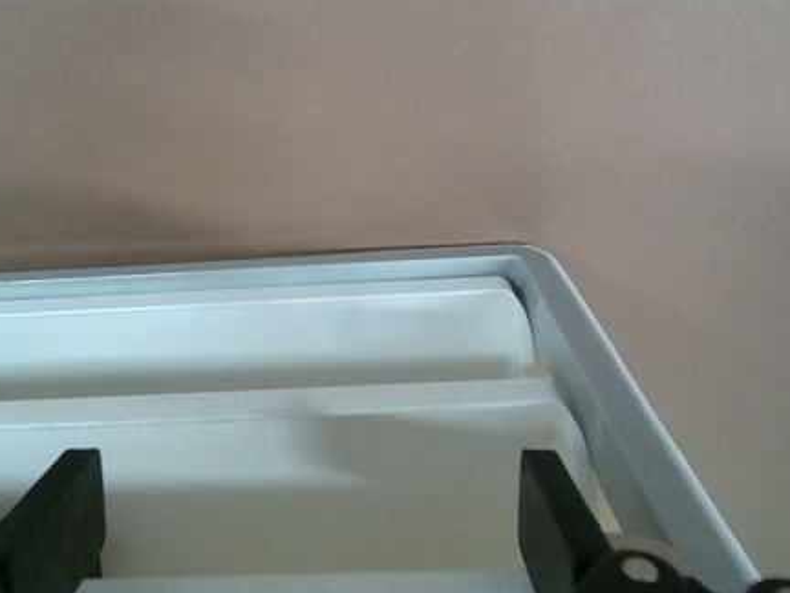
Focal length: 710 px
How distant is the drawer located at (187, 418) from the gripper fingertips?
0.048 meters
